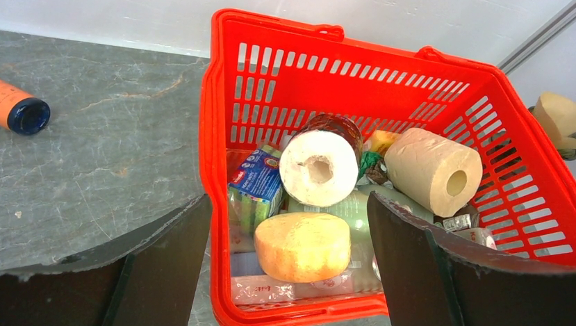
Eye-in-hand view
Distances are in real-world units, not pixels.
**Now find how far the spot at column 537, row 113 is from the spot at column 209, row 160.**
About 517mm.

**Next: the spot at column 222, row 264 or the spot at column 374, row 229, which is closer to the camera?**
The spot at column 374, row 229.

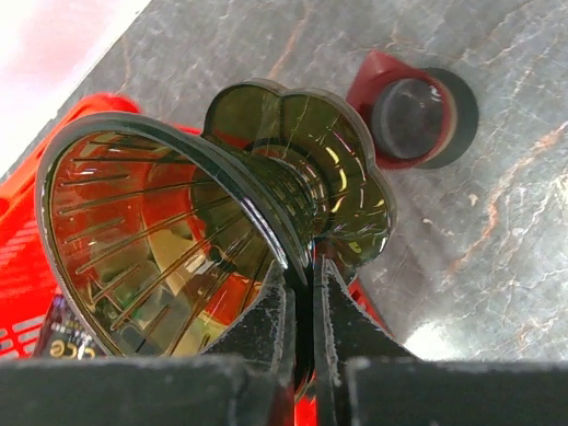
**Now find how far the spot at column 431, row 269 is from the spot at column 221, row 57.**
About 317mm.

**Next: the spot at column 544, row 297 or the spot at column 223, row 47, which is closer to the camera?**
The spot at column 544, row 297.

